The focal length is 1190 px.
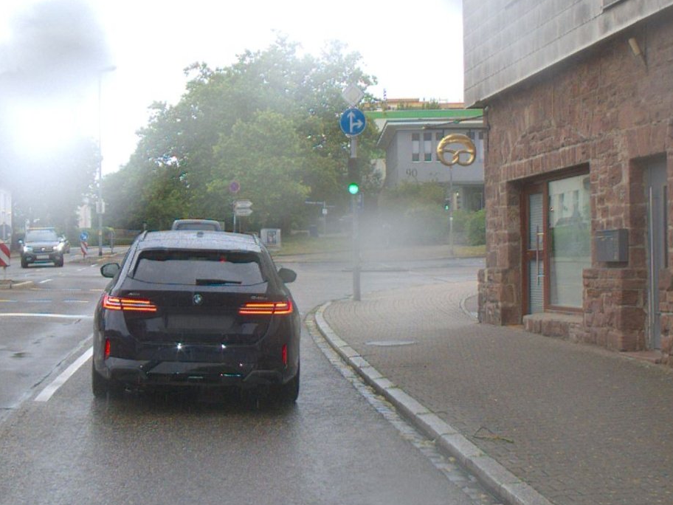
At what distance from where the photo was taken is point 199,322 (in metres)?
9.80

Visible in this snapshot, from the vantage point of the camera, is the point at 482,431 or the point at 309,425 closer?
the point at 482,431

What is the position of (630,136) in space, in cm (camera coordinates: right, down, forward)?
(324, -123, 1348)

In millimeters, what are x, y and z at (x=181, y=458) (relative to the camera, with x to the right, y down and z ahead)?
(-1145, 1446, 8756)

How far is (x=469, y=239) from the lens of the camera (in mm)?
73166

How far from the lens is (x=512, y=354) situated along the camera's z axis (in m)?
13.9

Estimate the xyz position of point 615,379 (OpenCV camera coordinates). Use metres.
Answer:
(2.65, 1.16, 11.68)

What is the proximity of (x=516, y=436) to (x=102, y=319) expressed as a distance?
3.44 m

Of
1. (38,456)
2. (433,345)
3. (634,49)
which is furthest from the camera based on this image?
(433,345)

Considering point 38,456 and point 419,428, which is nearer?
point 38,456

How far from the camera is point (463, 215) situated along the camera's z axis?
7846 centimetres

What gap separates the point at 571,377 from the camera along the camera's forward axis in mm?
11708

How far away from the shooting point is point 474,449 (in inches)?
331

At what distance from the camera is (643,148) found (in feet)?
43.5

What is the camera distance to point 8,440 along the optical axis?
8.55 m

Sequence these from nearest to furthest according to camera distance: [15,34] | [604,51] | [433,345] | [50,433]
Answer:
[50,433]
[604,51]
[433,345]
[15,34]

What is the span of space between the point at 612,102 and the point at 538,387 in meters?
4.16

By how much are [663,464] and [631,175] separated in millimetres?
6279

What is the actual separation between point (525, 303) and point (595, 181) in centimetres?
370

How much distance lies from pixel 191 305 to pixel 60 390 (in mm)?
1726

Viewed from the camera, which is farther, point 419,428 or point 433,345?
point 433,345

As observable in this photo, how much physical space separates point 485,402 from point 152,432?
294cm

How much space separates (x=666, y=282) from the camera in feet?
40.7
